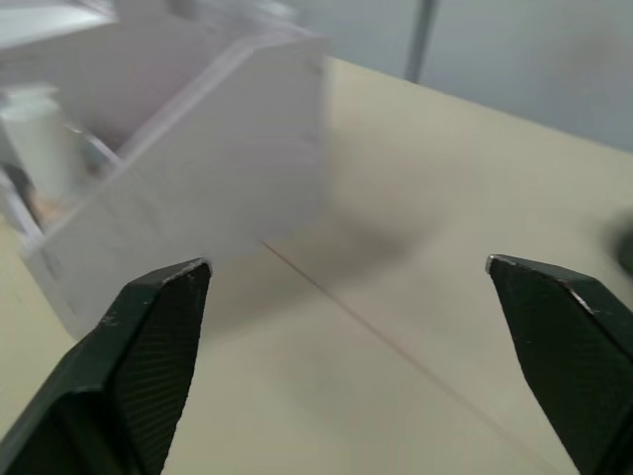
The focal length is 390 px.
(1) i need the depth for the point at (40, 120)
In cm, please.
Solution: The point at (40, 120) lies at roughly 16.3 cm from the camera.
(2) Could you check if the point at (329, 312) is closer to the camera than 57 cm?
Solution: yep
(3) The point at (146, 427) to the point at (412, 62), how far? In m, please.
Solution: The point at (146, 427) and the point at (412, 62) sit about 0.836 m from each other.
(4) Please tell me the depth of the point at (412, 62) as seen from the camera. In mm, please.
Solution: In camera coordinates, the point at (412, 62) has a depth of 776 mm.
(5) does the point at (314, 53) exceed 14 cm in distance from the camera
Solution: yep
